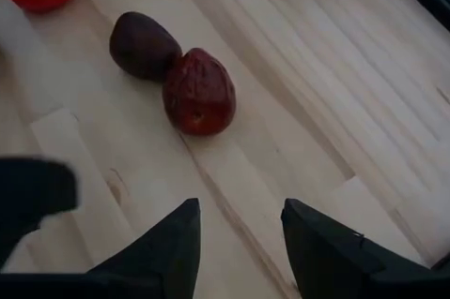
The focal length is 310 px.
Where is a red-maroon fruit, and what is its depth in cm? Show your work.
Pixel: (199, 97)
Opposite edges: (172, 69), (228, 125)
Size in the image = √((228 - 172)² + (125 - 69)²) = 79 px
Physical size ≈ 7.5 cm
Depth = focal length × physical size / size in the image = 310 × 7.5 / 79 = 29.4 cm
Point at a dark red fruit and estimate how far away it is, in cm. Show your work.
Pixel: (145, 50)
Opposite edges: (127, 71), (158, 24)
Size in the image = √((158 - 127)² + (71 - 24)²) = 56 px
Physical size ≈ 5.9 cm
Depth = focal length × physical size / size in the image = 310 × 5.9 / 56 = 32.7 cm
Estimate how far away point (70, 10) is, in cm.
37.8
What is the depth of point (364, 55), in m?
0.39
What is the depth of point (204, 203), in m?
0.31
